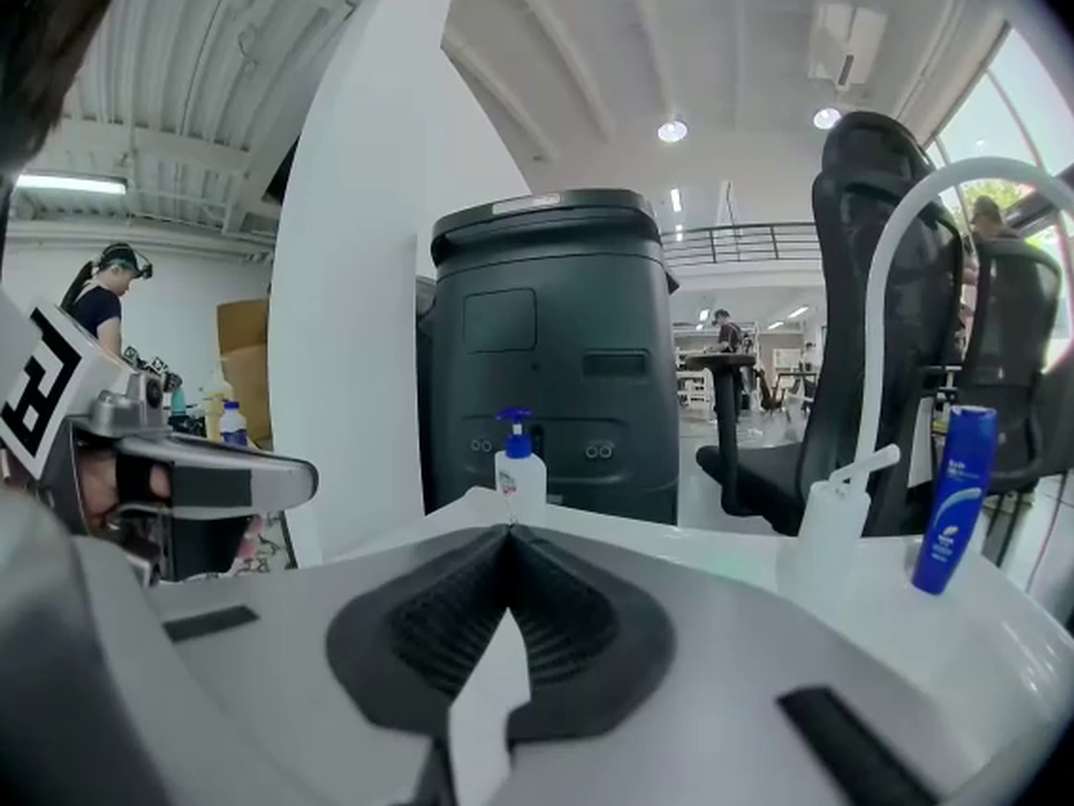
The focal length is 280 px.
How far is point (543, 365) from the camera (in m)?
0.540
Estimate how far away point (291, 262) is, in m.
0.431
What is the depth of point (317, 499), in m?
0.417
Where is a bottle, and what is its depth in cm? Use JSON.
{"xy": [518, 469], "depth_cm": 30.2}
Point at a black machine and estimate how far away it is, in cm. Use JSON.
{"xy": [549, 313], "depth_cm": 53.6}
